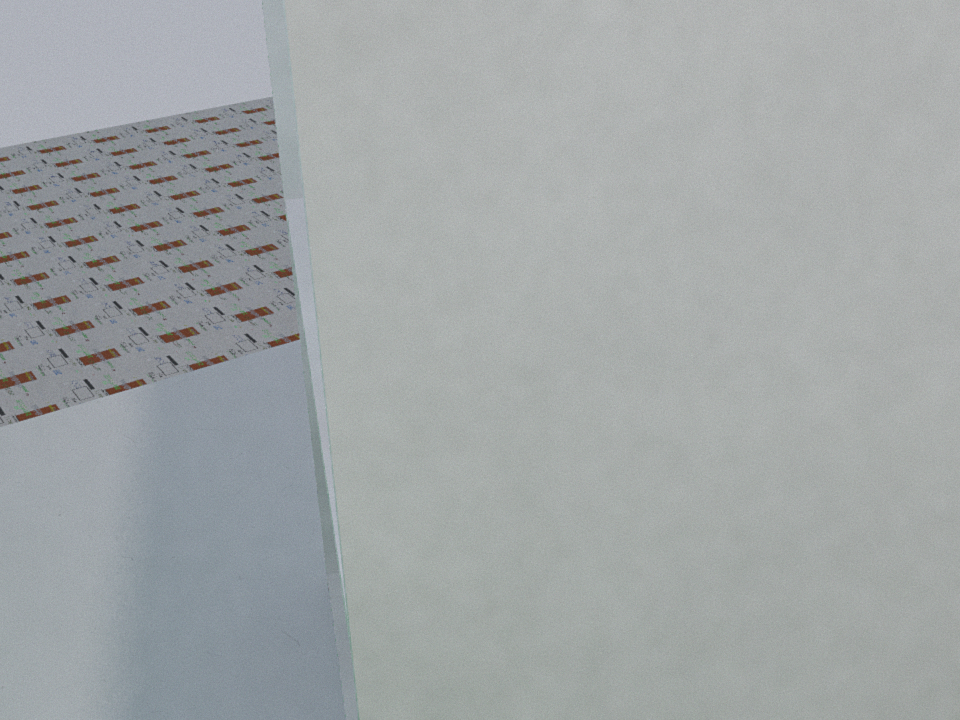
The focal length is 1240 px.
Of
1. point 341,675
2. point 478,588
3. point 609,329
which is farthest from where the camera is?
point 341,675

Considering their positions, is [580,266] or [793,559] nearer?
[580,266]

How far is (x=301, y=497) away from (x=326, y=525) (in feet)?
0.485

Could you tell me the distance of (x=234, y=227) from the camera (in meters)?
3.747

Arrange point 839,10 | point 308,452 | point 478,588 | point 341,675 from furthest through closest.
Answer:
point 308,452, point 341,675, point 478,588, point 839,10

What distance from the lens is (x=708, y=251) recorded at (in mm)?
333

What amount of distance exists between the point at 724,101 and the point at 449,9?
75mm

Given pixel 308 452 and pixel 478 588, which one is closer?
pixel 478 588

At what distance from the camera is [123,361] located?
2.956 meters

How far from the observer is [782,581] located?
0.389 m

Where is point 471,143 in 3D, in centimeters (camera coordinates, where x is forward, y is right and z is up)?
(30.7, -0.2, 5.4)

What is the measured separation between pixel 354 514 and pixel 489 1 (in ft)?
0.475

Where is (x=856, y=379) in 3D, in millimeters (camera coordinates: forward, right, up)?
(360, 110, -6)

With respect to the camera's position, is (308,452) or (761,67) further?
(308,452)

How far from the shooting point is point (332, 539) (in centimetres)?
90.7

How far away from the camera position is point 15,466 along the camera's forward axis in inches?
43.51

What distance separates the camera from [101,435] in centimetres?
114.9

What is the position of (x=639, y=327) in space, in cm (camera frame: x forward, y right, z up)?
(33.9, 4.4, 0.9)

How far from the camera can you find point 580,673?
390mm

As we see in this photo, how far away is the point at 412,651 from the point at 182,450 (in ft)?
2.579

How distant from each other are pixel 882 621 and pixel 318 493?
21.35 inches

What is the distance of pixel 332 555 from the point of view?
2.995 ft

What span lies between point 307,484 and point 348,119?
788mm
